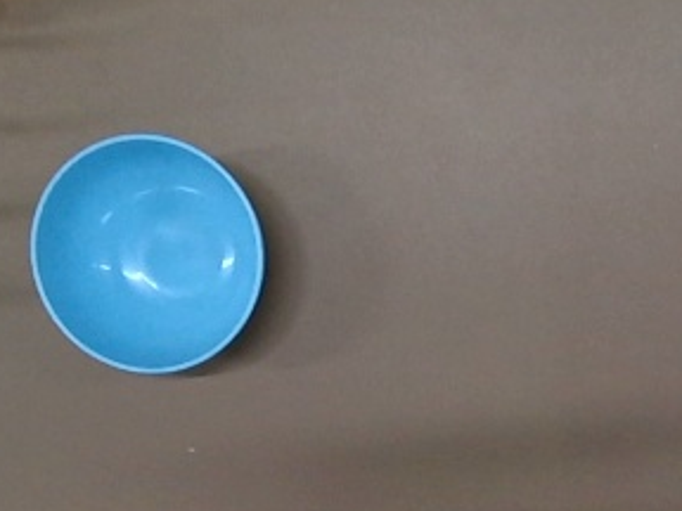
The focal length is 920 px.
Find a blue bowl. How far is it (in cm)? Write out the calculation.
Position in the image: (145, 230)
Endpoints: (148, 136), (148, 372)
Size in pixels = 372 - 136 = 236 px
True size ~ 13.6 cm
Distance = focal length * true size / size in pixels = 920 * 13.6 / 236 = 53.0 cm
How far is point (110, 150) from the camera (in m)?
0.517
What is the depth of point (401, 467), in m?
0.577
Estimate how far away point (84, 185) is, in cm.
52.8
